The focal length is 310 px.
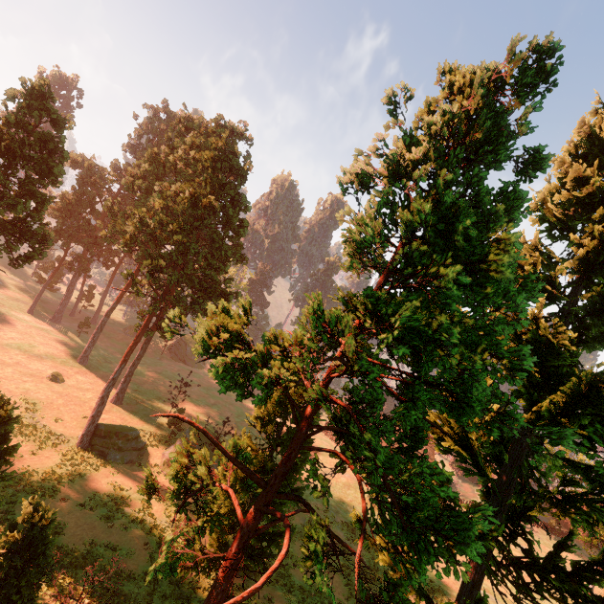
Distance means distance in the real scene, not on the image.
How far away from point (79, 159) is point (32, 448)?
43.4 meters

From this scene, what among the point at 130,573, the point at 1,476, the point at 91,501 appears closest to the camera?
the point at 1,476

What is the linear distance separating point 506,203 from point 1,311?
192 ft

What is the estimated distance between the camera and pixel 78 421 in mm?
30012

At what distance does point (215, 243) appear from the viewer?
26.9 meters

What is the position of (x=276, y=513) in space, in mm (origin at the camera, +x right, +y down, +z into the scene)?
(-616, 5058, 7333)

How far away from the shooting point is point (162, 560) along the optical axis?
781cm

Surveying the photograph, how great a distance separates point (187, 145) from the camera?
1357 inches

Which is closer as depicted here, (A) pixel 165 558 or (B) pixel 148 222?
(A) pixel 165 558

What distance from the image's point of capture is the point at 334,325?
5316 mm

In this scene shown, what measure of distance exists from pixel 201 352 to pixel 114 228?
122ft

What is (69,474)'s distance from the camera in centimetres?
2322

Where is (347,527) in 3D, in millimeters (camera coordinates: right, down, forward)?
(4686, 22999, 31216)

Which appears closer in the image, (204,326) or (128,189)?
(204,326)

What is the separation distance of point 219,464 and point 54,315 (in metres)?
56.3

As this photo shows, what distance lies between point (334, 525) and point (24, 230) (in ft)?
125

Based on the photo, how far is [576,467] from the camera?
457 inches

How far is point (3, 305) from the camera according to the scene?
45144mm

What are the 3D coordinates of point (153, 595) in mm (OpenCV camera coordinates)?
(-8207, 16264, 16994)

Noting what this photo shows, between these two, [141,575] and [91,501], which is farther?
[91,501]

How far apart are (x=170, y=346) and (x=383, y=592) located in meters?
64.2

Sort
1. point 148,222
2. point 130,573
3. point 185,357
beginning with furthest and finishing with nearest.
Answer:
1. point 185,357
2. point 148,222
3. point 130,573

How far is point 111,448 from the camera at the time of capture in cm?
2710
